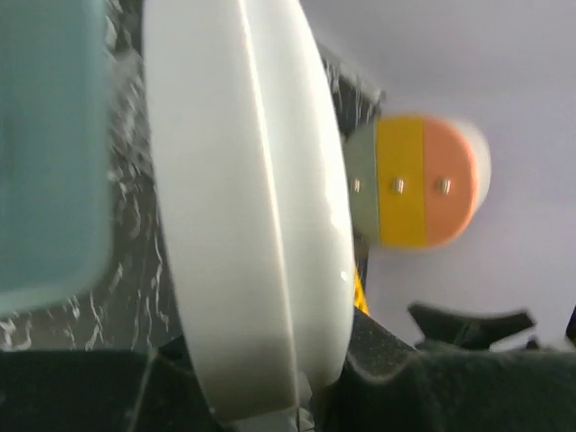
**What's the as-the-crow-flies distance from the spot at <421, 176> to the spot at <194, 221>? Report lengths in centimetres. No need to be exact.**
66 centimetres

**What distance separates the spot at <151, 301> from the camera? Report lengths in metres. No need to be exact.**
0.47 metres

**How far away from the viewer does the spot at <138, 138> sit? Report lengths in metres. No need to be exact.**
0.44 metres

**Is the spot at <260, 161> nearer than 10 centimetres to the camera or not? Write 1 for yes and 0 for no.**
1

